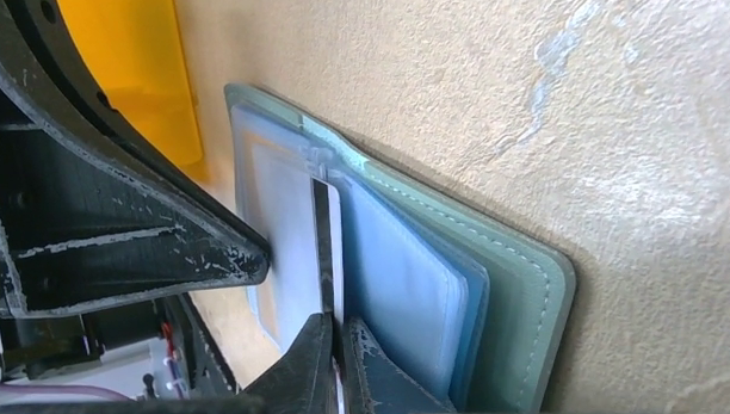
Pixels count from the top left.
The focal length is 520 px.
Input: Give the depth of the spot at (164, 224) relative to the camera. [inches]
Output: around 6.8 inches
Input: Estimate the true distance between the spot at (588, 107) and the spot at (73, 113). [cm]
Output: around 14.6 centimetres
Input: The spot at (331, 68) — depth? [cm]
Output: around 14.5 centimetres
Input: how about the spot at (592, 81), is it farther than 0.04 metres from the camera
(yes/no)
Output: yes
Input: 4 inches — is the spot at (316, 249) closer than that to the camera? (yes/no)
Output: no
